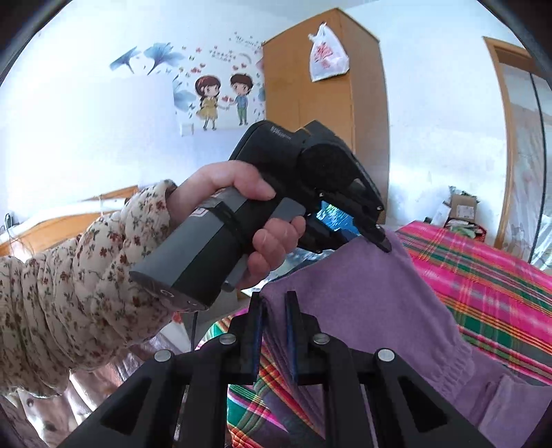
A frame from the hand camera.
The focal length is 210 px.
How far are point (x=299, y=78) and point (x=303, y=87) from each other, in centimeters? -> 8.1 cm.
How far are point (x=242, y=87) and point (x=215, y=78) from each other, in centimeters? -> 23.9 cm.
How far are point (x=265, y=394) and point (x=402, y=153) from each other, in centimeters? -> 166.9 cm.
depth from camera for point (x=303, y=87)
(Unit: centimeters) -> 111.8 cm.
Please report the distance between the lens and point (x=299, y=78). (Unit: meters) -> 1.108 m.
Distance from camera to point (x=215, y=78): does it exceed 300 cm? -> No.
